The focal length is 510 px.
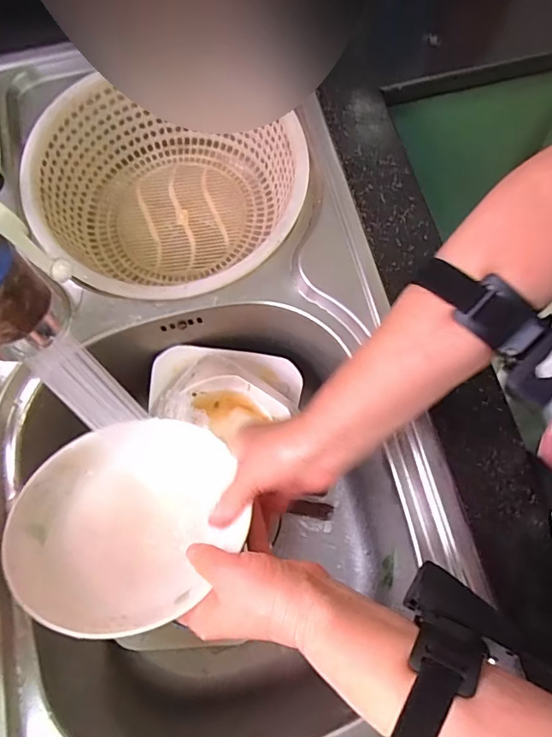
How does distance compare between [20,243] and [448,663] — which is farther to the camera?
[20,243]

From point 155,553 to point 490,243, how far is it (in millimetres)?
332

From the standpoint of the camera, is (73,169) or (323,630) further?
(73,169)

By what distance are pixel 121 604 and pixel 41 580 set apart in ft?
0.195

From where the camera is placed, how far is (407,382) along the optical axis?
33.8 centimetres

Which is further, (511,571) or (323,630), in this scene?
(511,571)

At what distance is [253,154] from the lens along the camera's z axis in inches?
24.10

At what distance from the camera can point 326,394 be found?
14.08 inches

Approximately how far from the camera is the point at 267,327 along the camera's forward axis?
0.544 metres

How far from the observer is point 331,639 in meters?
0.297

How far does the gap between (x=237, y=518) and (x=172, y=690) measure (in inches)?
9.19

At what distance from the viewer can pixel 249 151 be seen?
615 millimetres

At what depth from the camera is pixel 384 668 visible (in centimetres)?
28.0

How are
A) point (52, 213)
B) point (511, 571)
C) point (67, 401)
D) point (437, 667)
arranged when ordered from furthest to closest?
1. point (52, 213)
2. point (67, 401)
3. point (511, 571)
4. point (437, 667)

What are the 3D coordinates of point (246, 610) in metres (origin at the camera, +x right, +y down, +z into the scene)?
(-0.019, 0.152, 0.321)

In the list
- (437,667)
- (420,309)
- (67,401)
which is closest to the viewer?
(437,667)

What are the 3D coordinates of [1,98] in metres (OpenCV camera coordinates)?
(-0.292, -0.286, 0.543)

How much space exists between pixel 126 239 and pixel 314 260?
0.808 ft

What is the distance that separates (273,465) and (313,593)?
9.1cm

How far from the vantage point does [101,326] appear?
47.5cm

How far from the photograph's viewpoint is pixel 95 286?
1.583 ft

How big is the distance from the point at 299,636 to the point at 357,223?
0.353 meters

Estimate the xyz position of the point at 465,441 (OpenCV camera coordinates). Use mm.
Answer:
(155, 60, 419)
